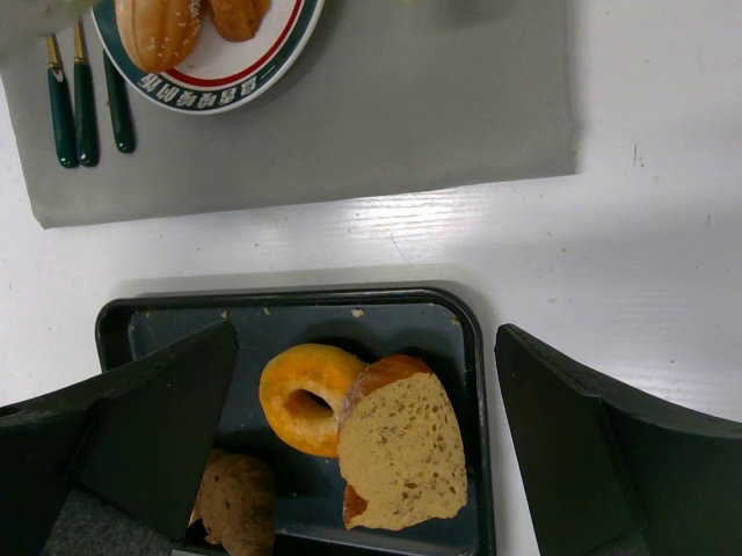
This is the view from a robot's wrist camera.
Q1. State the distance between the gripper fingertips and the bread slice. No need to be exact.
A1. Roughly 18 cm.

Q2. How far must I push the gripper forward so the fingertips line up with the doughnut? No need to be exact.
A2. Around 7 cm to go.

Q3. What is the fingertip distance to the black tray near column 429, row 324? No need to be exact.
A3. 18 cm, roughly.

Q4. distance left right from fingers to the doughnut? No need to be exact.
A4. 5 cm left, approximately.

